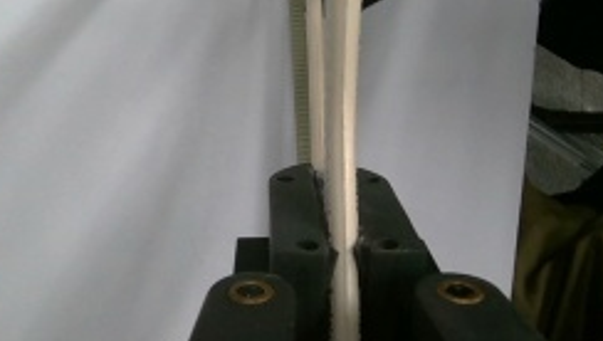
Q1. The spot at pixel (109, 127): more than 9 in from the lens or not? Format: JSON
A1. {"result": false}

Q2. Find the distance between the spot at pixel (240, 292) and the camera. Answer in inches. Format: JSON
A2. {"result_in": 3.0}

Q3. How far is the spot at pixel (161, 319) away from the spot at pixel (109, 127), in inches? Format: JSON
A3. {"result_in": 2.6}

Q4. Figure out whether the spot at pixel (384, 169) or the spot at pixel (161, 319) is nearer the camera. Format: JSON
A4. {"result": "spot at pixel (161, 319)"}

